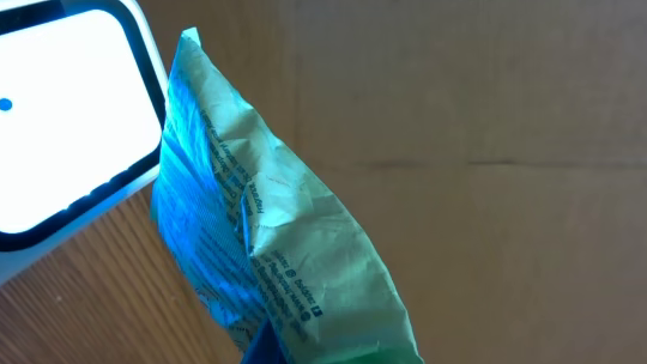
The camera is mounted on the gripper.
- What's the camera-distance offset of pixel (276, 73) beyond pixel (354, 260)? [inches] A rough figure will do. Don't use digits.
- Six inches.
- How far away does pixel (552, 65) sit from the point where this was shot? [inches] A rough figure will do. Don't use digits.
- Eight inches.
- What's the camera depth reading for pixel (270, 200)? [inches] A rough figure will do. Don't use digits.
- Three inches.
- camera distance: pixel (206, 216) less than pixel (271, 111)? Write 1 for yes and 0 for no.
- 1
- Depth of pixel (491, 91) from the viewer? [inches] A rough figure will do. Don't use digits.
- Eight inches.
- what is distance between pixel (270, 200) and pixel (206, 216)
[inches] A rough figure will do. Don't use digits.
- One inch.
